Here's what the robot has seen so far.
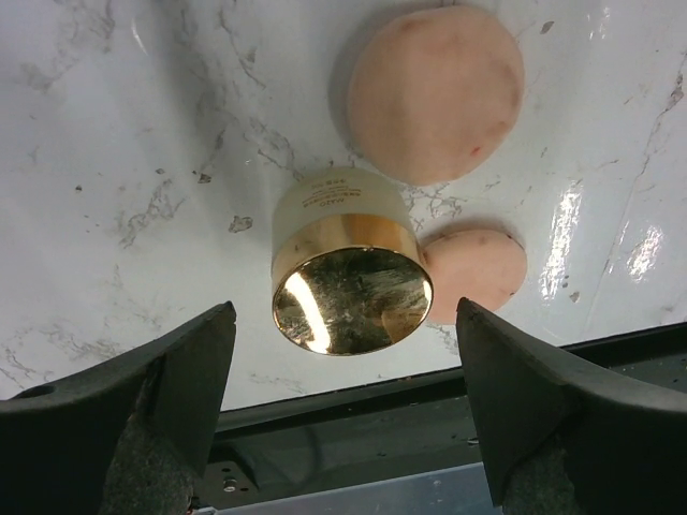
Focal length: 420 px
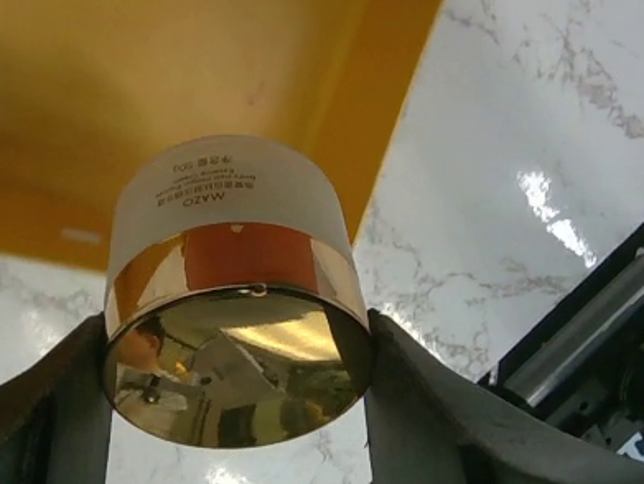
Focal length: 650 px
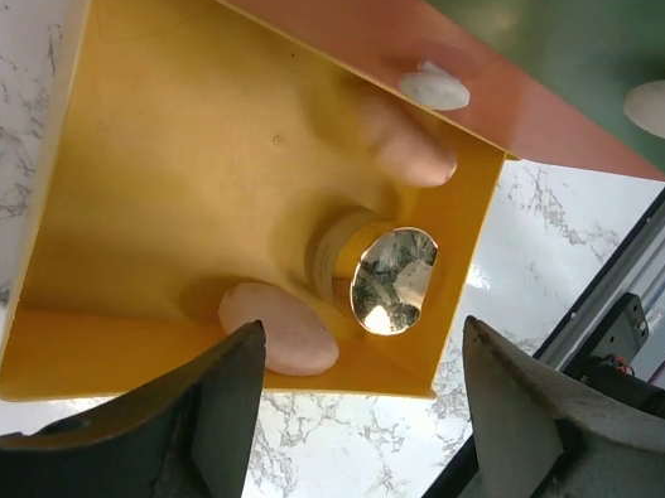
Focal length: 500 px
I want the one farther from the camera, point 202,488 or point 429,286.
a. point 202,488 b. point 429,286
b
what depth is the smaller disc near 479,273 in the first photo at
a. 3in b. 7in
b
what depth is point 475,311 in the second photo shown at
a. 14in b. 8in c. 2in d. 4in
a
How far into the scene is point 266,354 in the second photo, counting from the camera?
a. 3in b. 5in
b
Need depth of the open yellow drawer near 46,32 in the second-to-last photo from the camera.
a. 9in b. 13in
a
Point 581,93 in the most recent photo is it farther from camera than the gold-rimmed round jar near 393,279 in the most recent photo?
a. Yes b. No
b
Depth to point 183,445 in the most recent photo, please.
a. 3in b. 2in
a
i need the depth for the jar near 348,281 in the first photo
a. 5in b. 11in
a
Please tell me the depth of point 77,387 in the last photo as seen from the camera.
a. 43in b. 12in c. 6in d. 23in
c
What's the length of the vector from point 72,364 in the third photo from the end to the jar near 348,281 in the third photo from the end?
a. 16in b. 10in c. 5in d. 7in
d
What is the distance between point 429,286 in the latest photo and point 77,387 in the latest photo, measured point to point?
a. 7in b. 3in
a
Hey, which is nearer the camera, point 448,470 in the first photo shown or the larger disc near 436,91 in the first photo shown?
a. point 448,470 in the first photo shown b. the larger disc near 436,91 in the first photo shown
b
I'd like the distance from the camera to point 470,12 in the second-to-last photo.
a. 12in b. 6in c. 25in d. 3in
a
